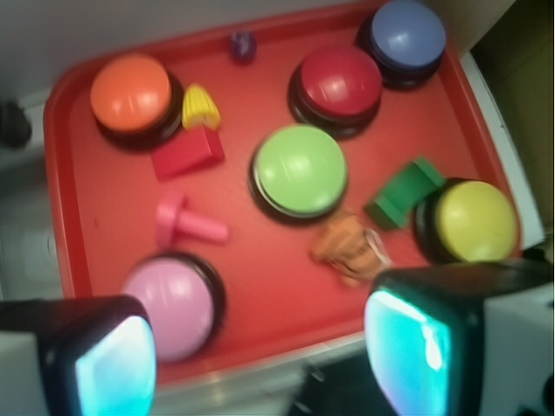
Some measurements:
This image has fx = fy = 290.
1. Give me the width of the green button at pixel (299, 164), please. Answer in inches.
2.9 inches
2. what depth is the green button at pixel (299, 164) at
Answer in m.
0.224 meters
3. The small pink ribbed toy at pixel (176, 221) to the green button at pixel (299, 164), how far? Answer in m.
0.105 meters
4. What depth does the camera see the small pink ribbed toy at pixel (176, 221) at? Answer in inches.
8.7 inches
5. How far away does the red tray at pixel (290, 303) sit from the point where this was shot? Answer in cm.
24.1 centimeters
